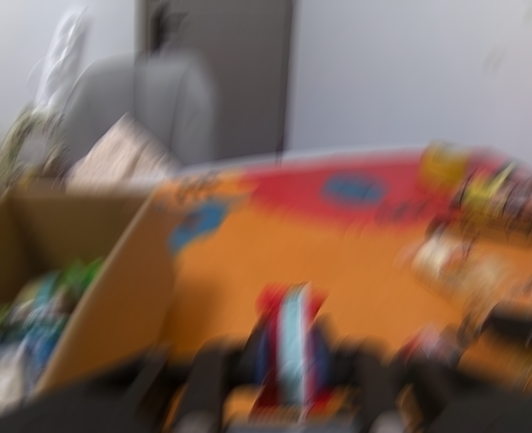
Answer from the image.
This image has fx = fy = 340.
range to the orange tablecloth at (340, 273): 315 mm
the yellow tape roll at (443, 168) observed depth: 496 mm
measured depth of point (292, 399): 110 mm
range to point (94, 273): 249 mm
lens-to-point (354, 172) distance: 537 mm
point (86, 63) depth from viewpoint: 1487 mm
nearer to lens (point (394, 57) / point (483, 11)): point (483, 11)
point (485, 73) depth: 748 mm
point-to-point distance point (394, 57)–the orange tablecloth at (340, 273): 1108 mm
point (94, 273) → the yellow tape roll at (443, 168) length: 518 mm
